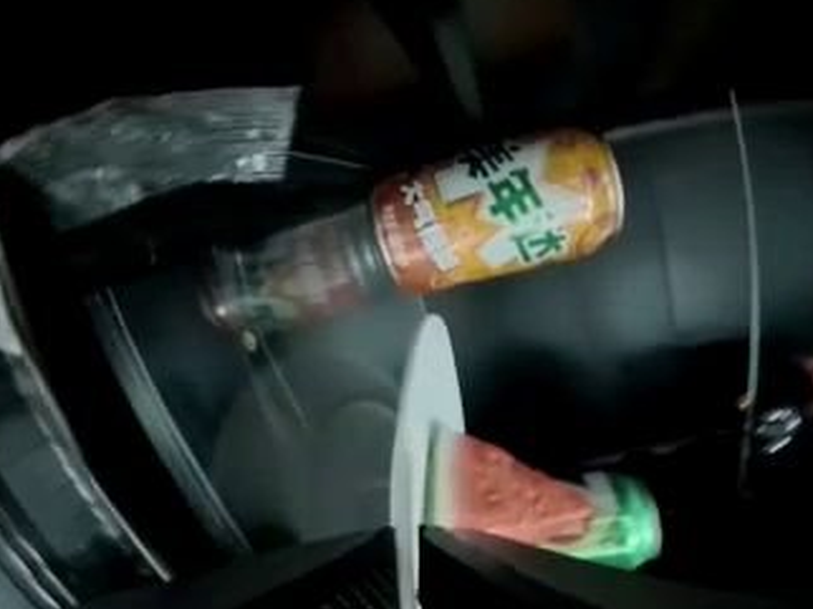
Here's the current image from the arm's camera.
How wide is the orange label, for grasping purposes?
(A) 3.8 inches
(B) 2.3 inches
B
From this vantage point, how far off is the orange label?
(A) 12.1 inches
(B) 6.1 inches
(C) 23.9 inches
B
